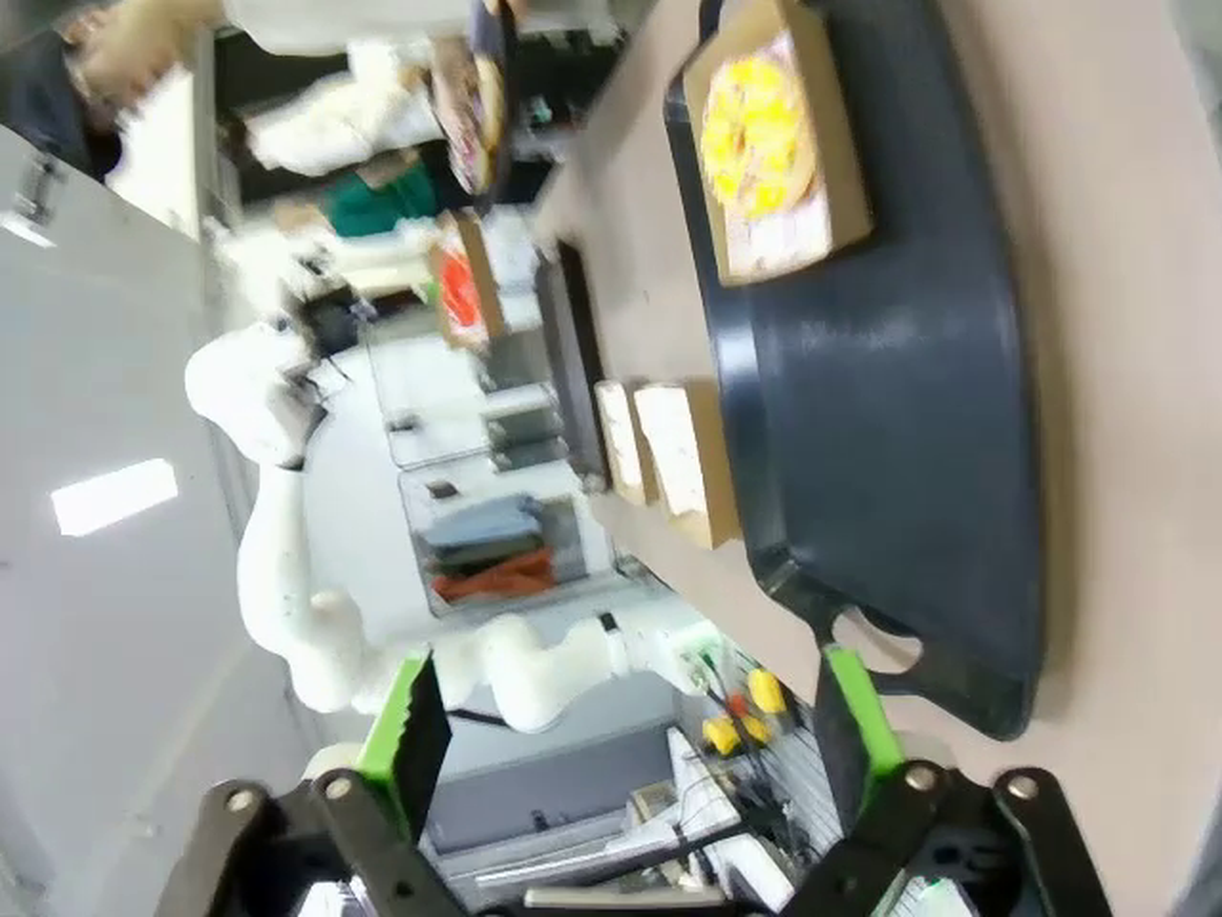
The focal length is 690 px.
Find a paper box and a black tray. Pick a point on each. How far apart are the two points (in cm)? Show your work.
Paper box: pixel (680, 415), depth: about 61.1 cm
Black tray: pixel (875, 409), depth: about 35.6 cm
Gap across the image: about 8.4 cm
Depth gap = 61.1 - 35.6 = 25.5 cm
Total distance = sqrt(gap across the image^2 + depth gap^2) = sqrt(8.4^2 + 25.5^2) = 26.8 cm
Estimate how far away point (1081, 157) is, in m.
0.19
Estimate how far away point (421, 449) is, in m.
4.33
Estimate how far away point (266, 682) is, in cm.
369.2
